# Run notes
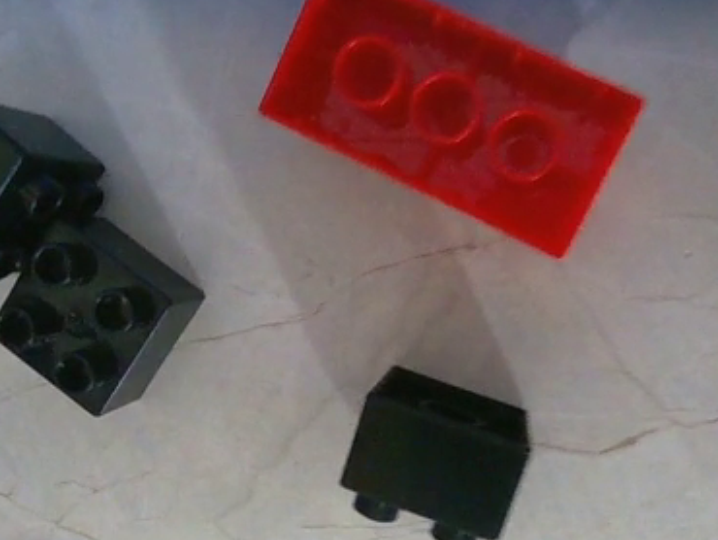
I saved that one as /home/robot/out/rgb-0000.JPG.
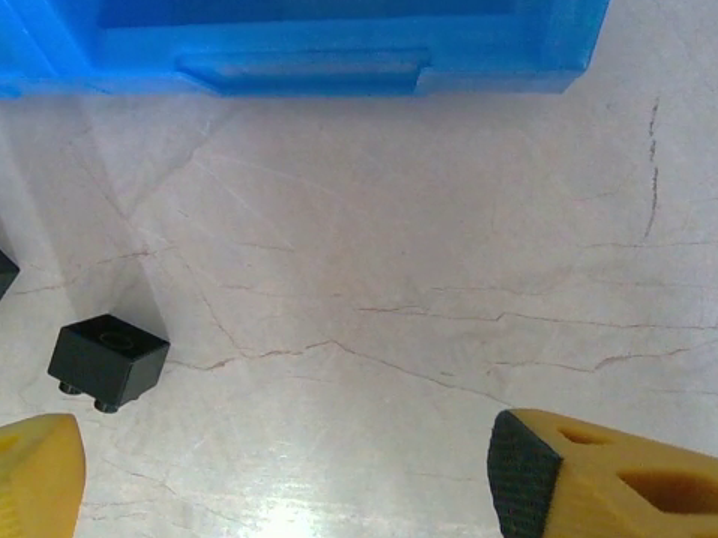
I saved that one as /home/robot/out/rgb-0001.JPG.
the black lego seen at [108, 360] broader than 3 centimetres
yes
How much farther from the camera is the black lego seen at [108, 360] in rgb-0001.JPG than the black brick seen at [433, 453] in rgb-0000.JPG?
7.1 centimetres
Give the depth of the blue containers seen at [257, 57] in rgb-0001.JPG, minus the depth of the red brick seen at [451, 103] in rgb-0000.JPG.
2.9 centimetres
